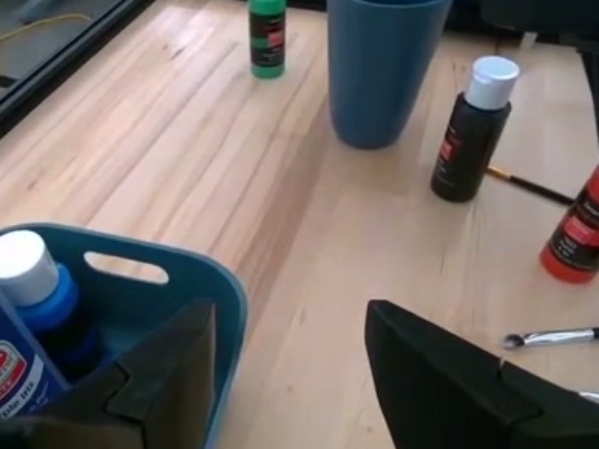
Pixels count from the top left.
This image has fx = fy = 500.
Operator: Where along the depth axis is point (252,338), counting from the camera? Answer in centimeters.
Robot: 29.1
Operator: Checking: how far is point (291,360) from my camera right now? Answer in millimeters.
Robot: 284
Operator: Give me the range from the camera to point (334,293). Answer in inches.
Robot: 12.4
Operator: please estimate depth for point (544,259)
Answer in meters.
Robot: 0.335
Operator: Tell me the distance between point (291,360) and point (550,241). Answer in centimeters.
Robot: 18.2
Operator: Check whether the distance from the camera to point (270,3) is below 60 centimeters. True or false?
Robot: True
